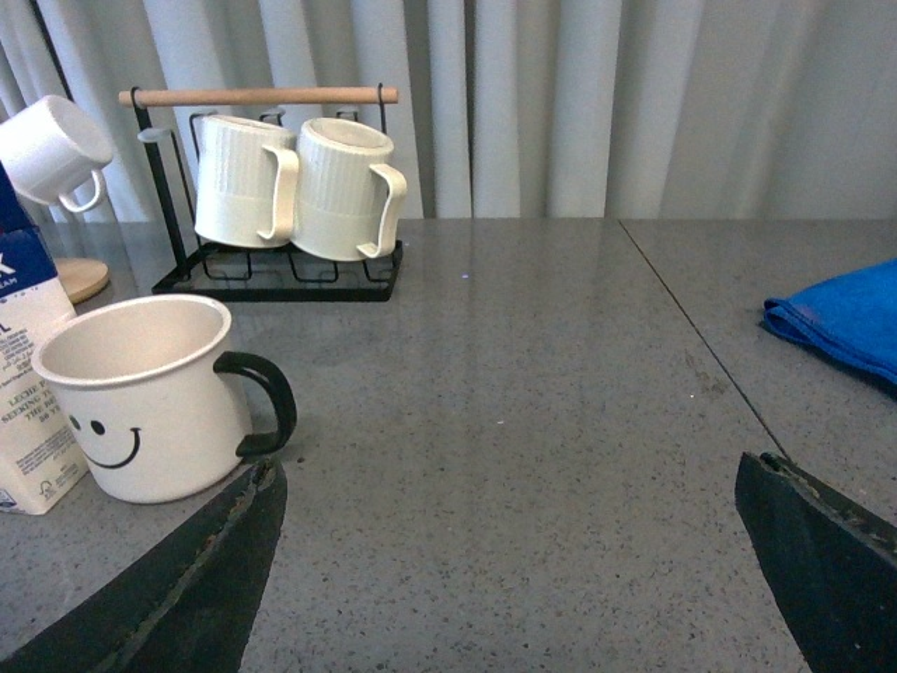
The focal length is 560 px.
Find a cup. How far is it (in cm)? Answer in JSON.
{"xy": [142, 401], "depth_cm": 26.4}
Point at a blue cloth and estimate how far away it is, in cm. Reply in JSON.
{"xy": [841, 321], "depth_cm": 42.6}
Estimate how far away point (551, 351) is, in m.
0.438
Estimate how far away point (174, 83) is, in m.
0.665
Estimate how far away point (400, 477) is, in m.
0.319
